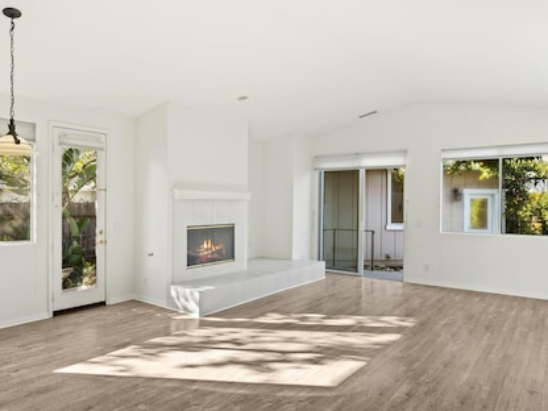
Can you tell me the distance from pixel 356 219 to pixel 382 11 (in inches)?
224

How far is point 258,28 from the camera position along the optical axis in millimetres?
4670

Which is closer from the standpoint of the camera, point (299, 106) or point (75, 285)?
point (75, 285)

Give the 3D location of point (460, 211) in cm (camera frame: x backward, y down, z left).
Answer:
(-830, 11, -323)

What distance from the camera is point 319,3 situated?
415 centimetres

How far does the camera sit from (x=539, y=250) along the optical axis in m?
7.44

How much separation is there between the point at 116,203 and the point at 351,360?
391 cm

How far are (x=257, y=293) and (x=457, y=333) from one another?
285 centimetres

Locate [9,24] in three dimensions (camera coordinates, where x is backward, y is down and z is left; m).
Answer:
(-3.69, -1.51, 2.20)

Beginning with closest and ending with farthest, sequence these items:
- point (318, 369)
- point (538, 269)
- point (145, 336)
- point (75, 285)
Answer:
point (318, 369) → point (145, 336) → point (75, 285) → point (538, 269)

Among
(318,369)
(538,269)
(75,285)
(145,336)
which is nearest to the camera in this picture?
(318,369)

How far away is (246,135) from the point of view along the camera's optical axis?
7.77 metres

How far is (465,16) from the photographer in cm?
396

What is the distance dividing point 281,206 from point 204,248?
2.83 meters

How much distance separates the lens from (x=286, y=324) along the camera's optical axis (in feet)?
17.9

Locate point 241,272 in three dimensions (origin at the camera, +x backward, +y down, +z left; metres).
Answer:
(-7.43, 1.09, 0.54)

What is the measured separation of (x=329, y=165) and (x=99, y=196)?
16.5 feet

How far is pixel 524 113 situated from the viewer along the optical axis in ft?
24.9

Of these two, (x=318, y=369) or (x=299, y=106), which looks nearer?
(x=318, y=369)

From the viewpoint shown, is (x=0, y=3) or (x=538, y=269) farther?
(x=538, y=269)

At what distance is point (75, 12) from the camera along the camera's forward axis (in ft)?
12.3

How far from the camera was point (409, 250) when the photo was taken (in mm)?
8662

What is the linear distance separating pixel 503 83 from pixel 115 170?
17.2 feet
